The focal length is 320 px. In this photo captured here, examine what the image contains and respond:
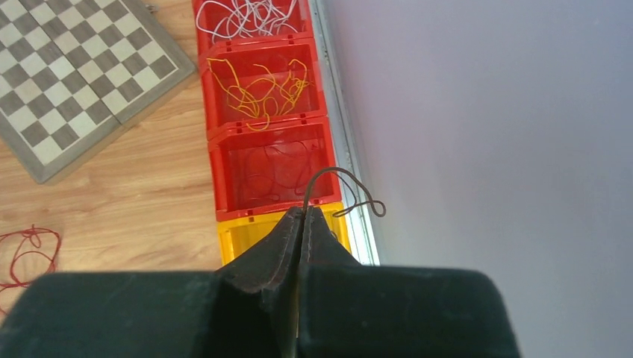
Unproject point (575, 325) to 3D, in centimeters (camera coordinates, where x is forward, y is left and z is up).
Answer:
(18.3, -15.1, -8.6)

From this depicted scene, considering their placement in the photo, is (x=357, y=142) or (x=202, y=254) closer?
(x=202, y=254)

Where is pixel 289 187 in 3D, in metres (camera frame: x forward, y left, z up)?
(0.507, 0.038, -0.016)

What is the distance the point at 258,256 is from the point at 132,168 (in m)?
0.491

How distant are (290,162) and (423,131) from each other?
250 mm

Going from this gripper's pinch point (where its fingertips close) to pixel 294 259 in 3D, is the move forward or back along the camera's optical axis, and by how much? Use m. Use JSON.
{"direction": "back", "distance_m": 0.061}

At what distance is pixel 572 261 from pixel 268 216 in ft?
1.047

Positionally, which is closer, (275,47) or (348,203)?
(275,47)

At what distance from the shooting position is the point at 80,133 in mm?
475

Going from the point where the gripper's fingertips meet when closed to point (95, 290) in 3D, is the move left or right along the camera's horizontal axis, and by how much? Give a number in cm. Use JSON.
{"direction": "left", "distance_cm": 1.7}

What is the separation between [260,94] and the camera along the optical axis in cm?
51.4

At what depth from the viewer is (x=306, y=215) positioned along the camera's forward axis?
0.434ft

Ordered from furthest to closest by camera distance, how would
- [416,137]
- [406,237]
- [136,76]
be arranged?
[136,76] → [406,237] → [416,137]

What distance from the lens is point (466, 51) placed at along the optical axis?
229 millimetres

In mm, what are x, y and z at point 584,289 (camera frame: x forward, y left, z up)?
(173, -148, -61)

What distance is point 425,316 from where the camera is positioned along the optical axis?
0.031m

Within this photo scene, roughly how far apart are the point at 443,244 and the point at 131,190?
450 millimetres

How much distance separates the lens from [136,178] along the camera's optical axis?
49.6 centimetres

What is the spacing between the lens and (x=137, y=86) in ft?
1.613

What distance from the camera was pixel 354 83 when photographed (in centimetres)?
48.7

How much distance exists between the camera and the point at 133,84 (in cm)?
49.1

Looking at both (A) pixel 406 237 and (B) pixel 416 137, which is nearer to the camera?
(B) pixel 416 137

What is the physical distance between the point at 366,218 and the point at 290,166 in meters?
0.154

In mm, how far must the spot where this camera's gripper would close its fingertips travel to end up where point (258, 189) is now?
363

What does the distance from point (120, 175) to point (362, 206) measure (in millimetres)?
387

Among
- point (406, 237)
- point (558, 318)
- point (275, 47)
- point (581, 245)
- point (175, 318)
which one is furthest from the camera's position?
point (275, 47)

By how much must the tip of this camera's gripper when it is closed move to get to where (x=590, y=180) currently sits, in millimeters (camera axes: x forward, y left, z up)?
(8, -144, 16)
